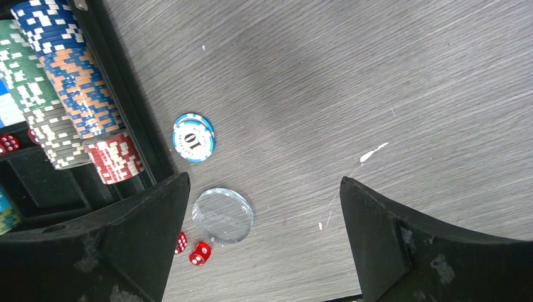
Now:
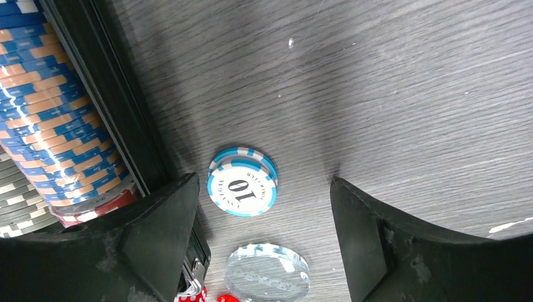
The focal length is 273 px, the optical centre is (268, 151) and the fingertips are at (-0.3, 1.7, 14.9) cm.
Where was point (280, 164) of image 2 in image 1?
[213, 122]
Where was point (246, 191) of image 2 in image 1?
[195, 141]
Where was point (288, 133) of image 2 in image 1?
[213, 100]
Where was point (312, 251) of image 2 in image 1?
[249, 192]
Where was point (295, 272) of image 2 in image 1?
[240, 208]
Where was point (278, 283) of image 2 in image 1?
[231, 220]
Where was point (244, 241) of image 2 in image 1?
[204, 187]
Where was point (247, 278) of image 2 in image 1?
[209, 217]
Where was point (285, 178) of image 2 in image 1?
[218, 132]
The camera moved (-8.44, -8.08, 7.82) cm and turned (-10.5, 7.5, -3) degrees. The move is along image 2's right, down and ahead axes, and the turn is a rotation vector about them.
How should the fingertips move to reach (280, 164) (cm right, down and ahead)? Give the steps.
Match in image 1: (213, 122)
Lens distortion: small
With the camera's turn undone = (213, 122) rotated by (10.5, -7.5, 3) degrees = (175, 64)
Parallax in x = 175 − 280 = -105 px
Pixels from centre = 175 − 268 = -93 px
Depth = (focal length × move right − pixels from centre × move ahead) ÷ parallax = (273 × (-8.44) − (-93) × 7.82) ÷ (-105) = (-2304.12 − (-727.26)) ÷ (-105) = -1576.86 ÷ (-105) = 15.0 cm
Right of the camera = (x − centre x) × depth ÷ focal length = (280 − 268) × 15.0 ÷ 273 = 0.7 cm
Down from the camera = (y − centre y) × depth ÷ focal length = (164 − 151) × 15.0 ÷ 273 = 0.7 cm
Offset = (right, down, depth) − fingertips = (0.7, 0.7, 15.0) − (-0.3, 1.7, 14.9) = (1.0, -1.0, 0.1) cm
Between the fingers? maybe
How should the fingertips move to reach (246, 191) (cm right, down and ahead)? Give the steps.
Match in image 1: (195, 141)
Lens distortion: small
With the camera's turn undone = (195, 141) rotated by (10.5, -7.5, 3) degrees = (155, 83)
Parallax in y = 83 − 191 = -108 px
Pixels from centre = 83 − 151 = -68 px
Depth = (focal length × move down − pixels from centre × move ahead) ÷ parallax = (273 × (-8.08) − (-68) × 7.82) ÷ (-108) = (-2205.84 − (-531.76)) ÷ (-108) = -1674.08 ÷ (-108) = 15.5 cm
Right of the camera = (x − centre x) × depth ÷ focal length = (246 − 268) × 15.5 ÷ 273 = -1.2 cm
Down from the camera = (y − centre y) × depth ÷ focal length = (191 − 151) × 15.5 ÷ 273 = 2.3 cm
Offset = (right, down, depth) − fingertips = (-1.2, 2.3, 15.5) − (-0.3, 1.7, 14.9) = (-0.9, 0.6, 0.6) cm
Between the fingers? yes
